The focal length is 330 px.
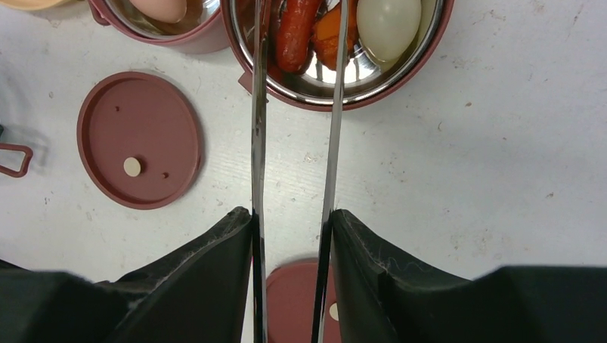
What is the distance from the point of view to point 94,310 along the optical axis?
0.037m

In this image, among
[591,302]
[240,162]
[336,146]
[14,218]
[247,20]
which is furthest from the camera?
[14,218]

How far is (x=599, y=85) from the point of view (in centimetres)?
26.4

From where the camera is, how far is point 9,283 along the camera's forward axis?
0.032 m

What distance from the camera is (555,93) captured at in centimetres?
27.0

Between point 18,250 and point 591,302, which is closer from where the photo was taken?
point 591,302

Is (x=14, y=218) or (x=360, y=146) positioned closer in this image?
(x=360, y=146)

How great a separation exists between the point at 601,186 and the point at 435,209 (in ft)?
0.435

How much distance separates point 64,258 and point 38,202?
0.253ft

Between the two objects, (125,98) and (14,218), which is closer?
(125,98)

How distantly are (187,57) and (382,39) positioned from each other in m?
0.191

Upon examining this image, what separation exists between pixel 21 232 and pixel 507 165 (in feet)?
1.850

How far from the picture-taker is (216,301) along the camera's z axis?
8.0 centimetres

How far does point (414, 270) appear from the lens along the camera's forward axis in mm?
75

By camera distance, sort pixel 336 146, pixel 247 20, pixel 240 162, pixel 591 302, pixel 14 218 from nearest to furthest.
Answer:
pixel 591 302, pixel 247 20, pixel 336 146, pixel 240 162, pixel 14 218

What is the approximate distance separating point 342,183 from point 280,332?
182 millimetres

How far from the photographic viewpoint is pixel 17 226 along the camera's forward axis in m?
0.411

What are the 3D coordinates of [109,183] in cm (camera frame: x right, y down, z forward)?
(-21.9, 1.3, 36.4)

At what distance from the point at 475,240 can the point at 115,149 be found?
1.251 ft

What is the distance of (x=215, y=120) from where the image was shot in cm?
33.1

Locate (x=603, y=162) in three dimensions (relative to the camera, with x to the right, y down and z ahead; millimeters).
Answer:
(249, -8, 274)

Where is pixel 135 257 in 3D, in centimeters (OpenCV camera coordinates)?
(-20.0, 10.2, 38.5)

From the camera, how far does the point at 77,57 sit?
345mm
